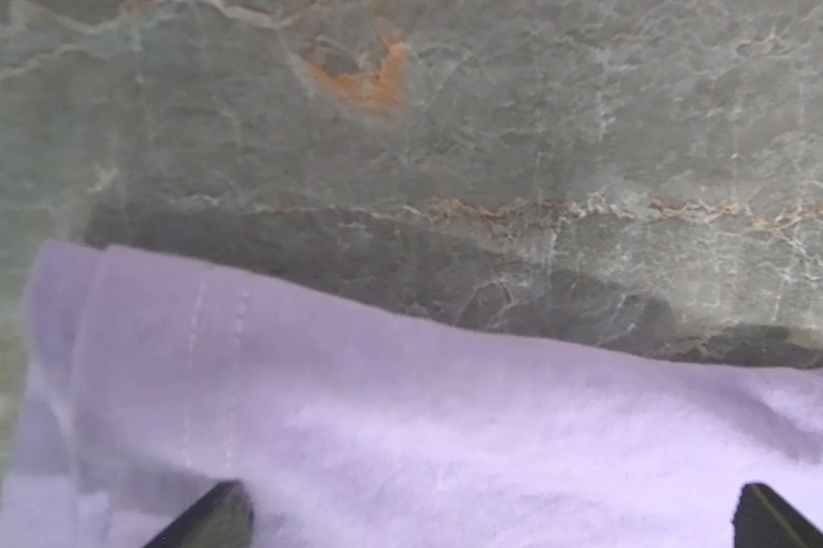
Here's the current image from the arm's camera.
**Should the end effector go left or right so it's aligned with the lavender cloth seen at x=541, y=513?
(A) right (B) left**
(A) right

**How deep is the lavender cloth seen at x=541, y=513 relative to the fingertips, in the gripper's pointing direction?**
1.9 centimetres

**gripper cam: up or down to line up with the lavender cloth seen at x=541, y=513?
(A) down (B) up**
(A) down

